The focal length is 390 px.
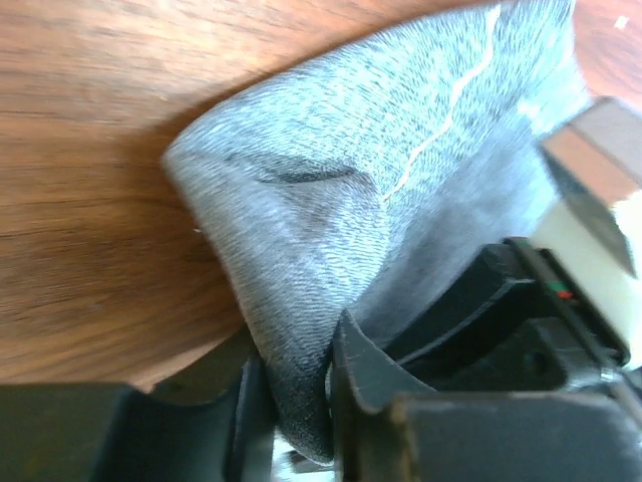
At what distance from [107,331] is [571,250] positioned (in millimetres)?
155

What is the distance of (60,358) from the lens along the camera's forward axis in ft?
0.351

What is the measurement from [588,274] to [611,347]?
0.080 ft

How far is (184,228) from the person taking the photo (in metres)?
0.110

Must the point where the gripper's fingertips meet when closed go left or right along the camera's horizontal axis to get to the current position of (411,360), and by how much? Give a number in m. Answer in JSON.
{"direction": "right", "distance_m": 0.043}

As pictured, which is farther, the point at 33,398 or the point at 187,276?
the point at 187,276

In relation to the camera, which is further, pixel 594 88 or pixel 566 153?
pixel 594 88

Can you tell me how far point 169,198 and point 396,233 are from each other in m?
0.096

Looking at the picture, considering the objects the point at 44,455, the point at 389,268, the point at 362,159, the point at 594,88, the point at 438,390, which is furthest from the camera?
the point at 594,88

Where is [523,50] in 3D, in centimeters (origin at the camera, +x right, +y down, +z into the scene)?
(7.5, -7.4, 14.8)

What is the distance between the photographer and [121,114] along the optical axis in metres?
0.087

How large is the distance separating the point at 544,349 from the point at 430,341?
46mm

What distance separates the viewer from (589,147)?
0.109 m

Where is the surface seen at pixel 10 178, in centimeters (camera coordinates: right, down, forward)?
(-6.6, -1.4, 8.0)

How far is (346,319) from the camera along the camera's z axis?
116mm

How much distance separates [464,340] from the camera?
6.17 inches

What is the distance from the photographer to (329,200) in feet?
0.378

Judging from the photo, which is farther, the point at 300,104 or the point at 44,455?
the point at 300,104

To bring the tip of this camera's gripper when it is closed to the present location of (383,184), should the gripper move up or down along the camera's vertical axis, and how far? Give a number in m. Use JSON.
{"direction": "up", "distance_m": 0.046}

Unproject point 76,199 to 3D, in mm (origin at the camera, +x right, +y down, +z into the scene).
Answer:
(-58, -10, 90)

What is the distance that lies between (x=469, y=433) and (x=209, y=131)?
0.088 metres

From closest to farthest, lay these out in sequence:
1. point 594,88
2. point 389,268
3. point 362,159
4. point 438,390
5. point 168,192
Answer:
point 168,192 < point 362,159 < point 438,390 < point 389,268 < point 594,88

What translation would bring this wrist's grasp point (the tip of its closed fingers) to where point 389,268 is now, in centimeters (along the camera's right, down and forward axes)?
(3.6, -1.3, 3.0)

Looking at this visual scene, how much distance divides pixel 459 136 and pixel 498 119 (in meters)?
0.025

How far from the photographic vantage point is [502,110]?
0.163m

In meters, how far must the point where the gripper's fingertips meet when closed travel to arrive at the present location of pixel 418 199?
0.065

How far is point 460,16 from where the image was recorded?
0.122 m
